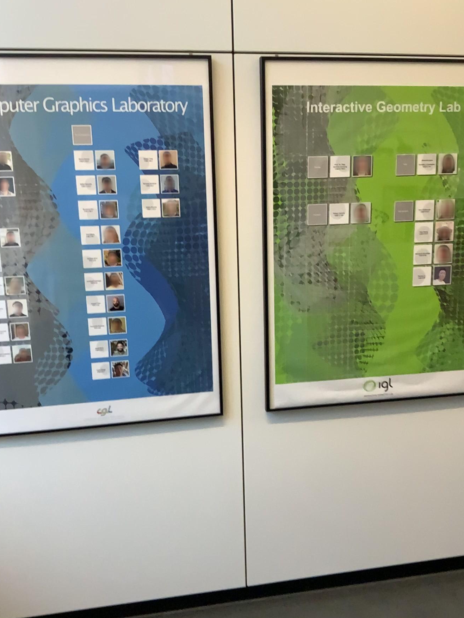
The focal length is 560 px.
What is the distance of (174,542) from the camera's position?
2.26 metres

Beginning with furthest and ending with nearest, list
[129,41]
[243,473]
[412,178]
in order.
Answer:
[243,473]
[412,178]
[129,41]

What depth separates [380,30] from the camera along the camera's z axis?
6.58 feet

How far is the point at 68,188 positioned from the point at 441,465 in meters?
1.86

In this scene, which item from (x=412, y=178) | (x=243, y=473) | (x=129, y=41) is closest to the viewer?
(x=129, y=41)

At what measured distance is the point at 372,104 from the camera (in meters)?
2.03

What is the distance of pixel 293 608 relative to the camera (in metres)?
2.32

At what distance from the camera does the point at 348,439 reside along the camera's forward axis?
229 centimetres

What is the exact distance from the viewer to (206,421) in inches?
86.1

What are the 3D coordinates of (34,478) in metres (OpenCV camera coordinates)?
(-0.74, 0.64, 2.11)

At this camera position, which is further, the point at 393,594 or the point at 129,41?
the point at 393,594

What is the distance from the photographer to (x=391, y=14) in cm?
200

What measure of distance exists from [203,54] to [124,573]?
1.98m

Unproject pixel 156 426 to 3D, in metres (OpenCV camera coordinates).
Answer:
(-0.29, 0.45, 2.15)

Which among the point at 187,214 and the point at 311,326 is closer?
the point at 187,214

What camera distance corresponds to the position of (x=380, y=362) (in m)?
2.22

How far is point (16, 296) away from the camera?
1948mm

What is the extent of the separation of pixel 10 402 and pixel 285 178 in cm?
127

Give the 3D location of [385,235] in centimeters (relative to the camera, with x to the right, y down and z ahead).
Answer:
(58, -28, 212)

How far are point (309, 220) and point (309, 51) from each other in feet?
1.93

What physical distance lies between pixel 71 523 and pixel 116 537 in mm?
182

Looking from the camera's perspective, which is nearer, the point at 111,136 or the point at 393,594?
the point at 111,136

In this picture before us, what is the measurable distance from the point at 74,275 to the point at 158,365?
0.44m
